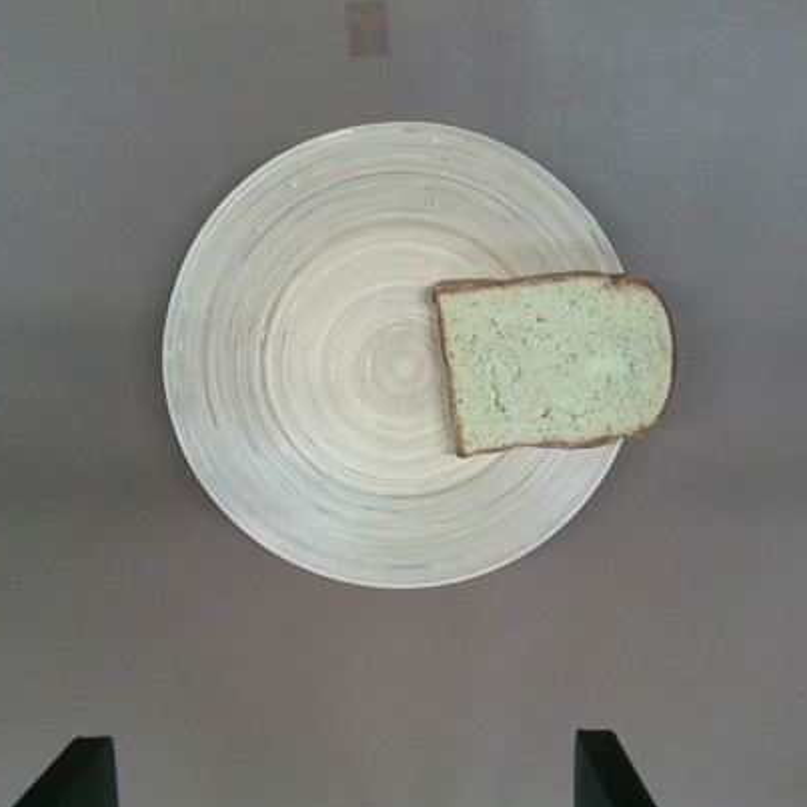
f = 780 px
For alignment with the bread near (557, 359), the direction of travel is right.
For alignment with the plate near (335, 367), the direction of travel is left.
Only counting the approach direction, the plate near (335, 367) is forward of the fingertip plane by 0.370m.
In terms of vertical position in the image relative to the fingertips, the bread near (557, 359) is further up.
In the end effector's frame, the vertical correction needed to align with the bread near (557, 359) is 0.094m up.
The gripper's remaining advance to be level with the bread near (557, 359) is 0.333m.
